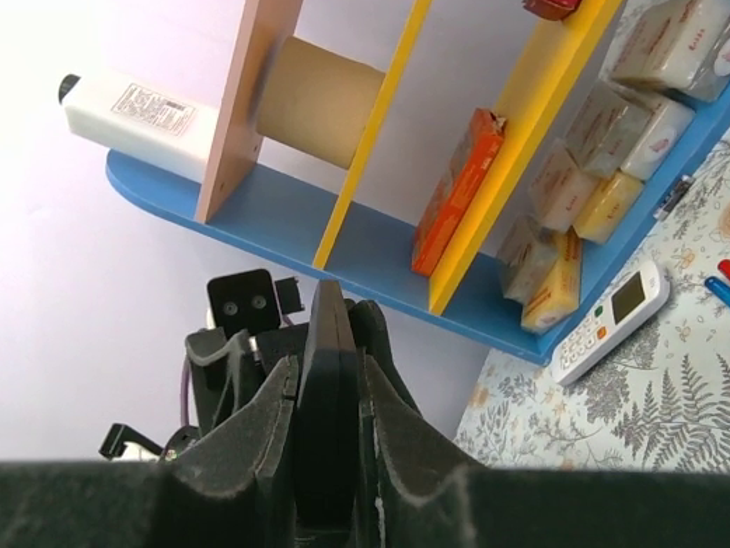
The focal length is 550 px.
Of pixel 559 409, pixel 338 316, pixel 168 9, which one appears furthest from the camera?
pixel 168 9

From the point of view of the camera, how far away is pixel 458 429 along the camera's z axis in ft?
2.543

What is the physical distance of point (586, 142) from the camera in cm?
55.5

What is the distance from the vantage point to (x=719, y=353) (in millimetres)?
377

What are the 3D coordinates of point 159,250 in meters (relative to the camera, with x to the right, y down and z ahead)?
(-0.305, -0.035, 0.801)

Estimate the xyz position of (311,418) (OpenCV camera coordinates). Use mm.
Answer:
(-10, 28, 104)

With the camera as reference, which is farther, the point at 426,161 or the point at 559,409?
the point at 426,161

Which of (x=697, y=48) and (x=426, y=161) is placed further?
(x=426, y=161)

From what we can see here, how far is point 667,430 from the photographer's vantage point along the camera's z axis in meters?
0.394

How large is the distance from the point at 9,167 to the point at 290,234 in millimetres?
484

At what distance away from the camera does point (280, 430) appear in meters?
0.091

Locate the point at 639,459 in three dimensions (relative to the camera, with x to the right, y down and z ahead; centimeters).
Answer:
(20.2, 13.6, 40.8)

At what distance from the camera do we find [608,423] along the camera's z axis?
1.510ft

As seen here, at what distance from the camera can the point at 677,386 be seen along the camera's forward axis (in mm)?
401

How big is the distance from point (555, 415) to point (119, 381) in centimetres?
63.3

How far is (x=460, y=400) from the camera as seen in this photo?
808 mm

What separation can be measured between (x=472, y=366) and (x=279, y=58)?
493mm

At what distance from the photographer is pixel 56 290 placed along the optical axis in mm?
802

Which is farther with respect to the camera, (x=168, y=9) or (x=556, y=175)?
(x=168, y=9)

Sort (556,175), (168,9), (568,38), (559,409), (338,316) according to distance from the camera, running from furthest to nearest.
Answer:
(168,9), (556,175), (559,409), (568,38), (338,316)

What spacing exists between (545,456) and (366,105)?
383mm

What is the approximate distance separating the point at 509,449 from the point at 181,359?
0.494 meters

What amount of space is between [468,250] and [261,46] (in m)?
0.272
